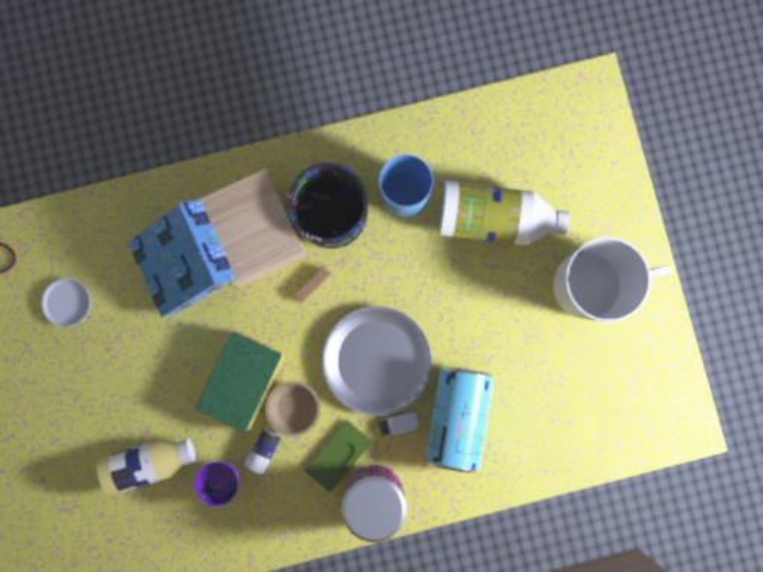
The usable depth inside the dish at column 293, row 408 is 20 mm.
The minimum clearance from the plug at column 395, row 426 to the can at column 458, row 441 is 19 mm.
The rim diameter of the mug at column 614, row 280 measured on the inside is 94 mm.
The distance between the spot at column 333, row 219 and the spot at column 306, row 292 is 100 mm.
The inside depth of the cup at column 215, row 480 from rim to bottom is 41 mm.
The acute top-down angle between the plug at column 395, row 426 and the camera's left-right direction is 14 degrees.
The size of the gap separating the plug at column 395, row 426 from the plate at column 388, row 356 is 6 mm.
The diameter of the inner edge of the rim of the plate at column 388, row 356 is 135 mm.
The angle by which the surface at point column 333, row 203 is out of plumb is 90 degrees.
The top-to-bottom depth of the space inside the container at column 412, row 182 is 94 mm.
